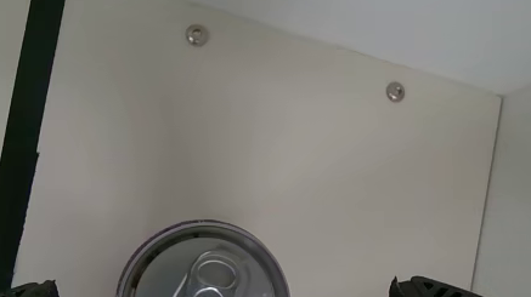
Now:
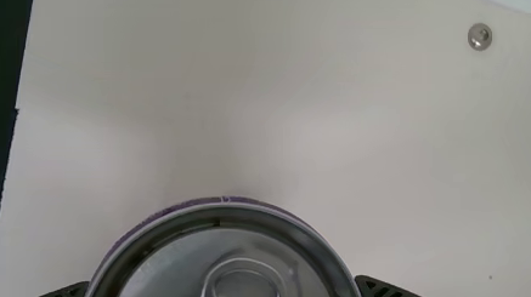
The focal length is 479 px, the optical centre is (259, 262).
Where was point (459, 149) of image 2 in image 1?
[385, 177]
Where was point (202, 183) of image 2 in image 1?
[183, 208]
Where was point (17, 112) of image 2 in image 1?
[38, 155]
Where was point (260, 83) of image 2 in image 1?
[227, 130]
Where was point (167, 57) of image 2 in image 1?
[154, 113]
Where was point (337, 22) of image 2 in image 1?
[284, 84]
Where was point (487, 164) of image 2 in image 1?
[408, 188]
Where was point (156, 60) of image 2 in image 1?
[145, 115]
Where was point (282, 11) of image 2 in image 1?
[242, 77]
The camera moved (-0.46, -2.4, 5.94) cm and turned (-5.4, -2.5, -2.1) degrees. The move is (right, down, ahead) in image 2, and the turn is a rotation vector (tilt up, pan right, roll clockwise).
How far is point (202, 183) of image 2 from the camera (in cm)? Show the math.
Same point in image 1: (183, 208)
Lens distortion: small
Corrected for the turn = (183, 208) rotated by (5.4, 2.5, 2.1) degrees = (206, 160)
Disparity in y = 160 - 183 = -23 px
Pixels from centre = 160 - 262 = -102 px
Depth = (focal length * move down - pixels from centre * move ahead) / disparity = (479 * (-2.4) - (-102) * 5.94) / (-23) = (-1149.6 - (-605.88)) / (-23) = -543.72 / (-23) = 23.6 cm
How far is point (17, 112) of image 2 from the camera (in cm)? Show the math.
Same point in image 1: (38, 155)
Lens distortion: small
Corrected for the turn = (38, 155) rotated by (5.4, 2.5, 2.1) degrees = (62, 101)
Disparity in x = 62 - 17 = 45 px
Pixels from centre = 62 - 259 = -197 px
Depth = (focal length * move right - pixels from centre * move ahead) / disparity = (479 * (-0.46) - (-197) * 5.94) / 45 = (-220.34 - (-1170.18)) / 45 = 949.84 / 45 = 21.1 cm
